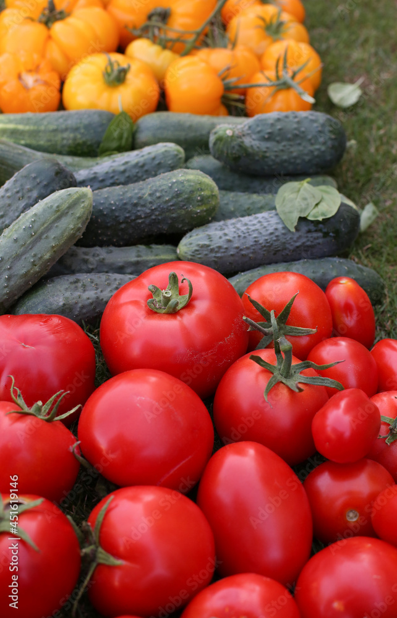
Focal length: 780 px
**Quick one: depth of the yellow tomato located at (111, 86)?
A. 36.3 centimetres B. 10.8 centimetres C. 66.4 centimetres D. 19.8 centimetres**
C.

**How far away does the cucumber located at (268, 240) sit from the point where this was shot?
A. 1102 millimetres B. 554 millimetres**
B.

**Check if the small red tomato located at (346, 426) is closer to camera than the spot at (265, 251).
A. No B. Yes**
B.

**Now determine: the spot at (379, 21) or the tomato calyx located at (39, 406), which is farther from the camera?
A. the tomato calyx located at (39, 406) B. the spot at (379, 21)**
B.

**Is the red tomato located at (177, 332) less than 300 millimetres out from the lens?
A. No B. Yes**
A.

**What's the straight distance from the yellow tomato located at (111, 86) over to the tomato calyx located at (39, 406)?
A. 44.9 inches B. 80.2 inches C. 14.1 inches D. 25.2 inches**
C.

